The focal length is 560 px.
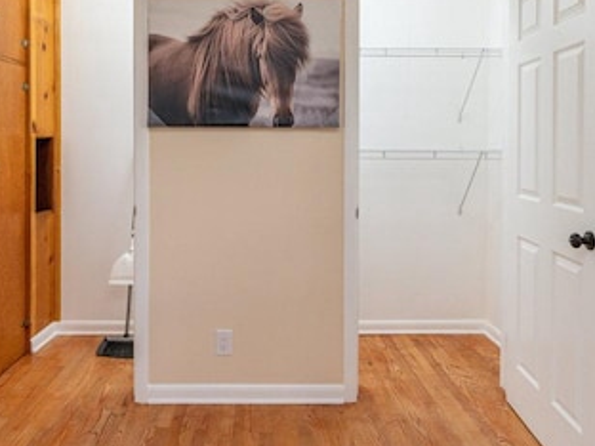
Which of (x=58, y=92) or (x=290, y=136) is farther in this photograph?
(x=58, y=92)

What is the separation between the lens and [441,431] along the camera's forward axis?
2643 mm

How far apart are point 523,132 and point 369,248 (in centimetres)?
155

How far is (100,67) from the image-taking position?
3.59 m

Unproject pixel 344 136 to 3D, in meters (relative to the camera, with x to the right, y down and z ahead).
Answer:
(0.22, -0.43, 2.71)

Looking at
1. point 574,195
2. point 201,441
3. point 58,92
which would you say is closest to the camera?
point 574,195

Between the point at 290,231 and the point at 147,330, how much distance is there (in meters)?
0.85

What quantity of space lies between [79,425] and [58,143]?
1.90m

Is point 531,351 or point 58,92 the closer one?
point 531,351

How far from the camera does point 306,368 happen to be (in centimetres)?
286

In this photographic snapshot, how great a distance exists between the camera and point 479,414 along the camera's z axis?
2816 millimetres

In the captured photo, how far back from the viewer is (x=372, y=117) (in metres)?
3.77

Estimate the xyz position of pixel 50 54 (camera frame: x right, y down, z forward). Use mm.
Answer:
(-1646, -1122, 3497)

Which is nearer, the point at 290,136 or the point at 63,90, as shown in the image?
the point at 290,136

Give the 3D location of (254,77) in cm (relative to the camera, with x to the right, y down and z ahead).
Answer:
(-21, -71, 262)

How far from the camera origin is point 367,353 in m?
3.58

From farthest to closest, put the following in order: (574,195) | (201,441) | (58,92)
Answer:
(58,92), (201,441), (574,195)

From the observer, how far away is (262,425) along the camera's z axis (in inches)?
104

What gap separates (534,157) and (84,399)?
2412mm

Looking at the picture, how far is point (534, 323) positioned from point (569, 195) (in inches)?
25.0

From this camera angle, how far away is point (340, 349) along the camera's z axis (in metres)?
2.86

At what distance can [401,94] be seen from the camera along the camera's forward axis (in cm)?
375

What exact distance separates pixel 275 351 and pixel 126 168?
169 cm
